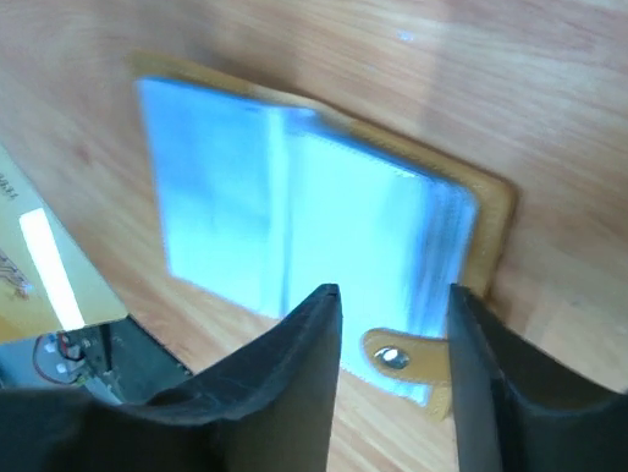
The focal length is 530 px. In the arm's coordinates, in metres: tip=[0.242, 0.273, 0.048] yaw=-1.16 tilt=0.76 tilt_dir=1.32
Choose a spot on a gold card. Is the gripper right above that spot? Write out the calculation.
Gold card: at (7, 278)
Going straight down, the gripper lands at: (426, 260)
Offset right in the image: about -0.098 m
Offset up in the image: about -0.001 m
Image right, in the arm's axes = (cos(yaw), sin(yaw)) = (cos(-1.16), sin(-1.16)) = (0.399, -0.917)
Image up, in the arm's axes = (-sin(yaw), cos(yaw)) = (0.917, 0.399)
Move = offset right * image right + offset up * image up = -0.098 * (0.399, -0.917) + (-0.001) * (0.917, 0.399) = (-0.040, 0.089) m
New position = tip + move = (0.242, 0.273) + (-0.040, 0.089) = (0.202, 0.362) m
Distance to move = sqrt((-0.040)^2 + 0.089^2) = 0.098 m
Lined up (within 0.02 m)? 0.098 >= 0.02, so no
